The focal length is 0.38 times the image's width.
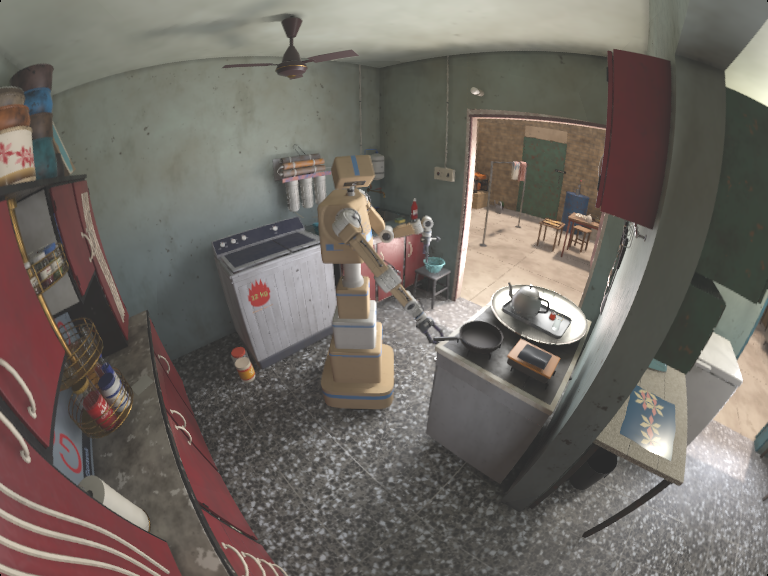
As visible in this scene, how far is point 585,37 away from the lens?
38.78 inches

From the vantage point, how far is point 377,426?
70.11 inches

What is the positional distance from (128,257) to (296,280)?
1.463 m

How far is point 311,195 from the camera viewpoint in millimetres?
2546

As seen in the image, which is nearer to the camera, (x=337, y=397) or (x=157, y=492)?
(x=157, y=492)

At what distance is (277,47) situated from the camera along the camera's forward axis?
1.628 m

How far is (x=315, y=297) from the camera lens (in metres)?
2.332

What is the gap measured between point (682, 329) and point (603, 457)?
4.164 ft

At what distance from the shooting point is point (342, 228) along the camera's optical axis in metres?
1.178

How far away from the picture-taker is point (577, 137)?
16.274 feet

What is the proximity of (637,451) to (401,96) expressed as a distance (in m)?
3.360

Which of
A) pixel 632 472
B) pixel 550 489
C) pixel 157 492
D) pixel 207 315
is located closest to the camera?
pixel 157 492

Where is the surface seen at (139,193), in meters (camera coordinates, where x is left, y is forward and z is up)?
(1.873, 1.567, 0.724)

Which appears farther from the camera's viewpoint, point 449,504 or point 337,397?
point 337,397

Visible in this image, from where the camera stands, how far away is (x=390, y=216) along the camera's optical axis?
10.706 ft

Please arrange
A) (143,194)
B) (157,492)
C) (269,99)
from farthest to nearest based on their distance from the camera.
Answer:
(269,99) → (143,194) → (157,492)

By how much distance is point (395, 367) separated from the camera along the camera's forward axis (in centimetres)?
227.5

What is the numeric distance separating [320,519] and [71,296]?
164.1 centimetres

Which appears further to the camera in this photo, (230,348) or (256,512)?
(230,348)

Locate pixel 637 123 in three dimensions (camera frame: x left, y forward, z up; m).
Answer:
(-0.655, 0.451, 0.425)

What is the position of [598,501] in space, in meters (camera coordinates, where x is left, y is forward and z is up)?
(-1.329, 1.079, -1.322)

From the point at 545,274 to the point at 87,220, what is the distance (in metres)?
4.856

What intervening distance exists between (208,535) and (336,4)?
242.4 cm
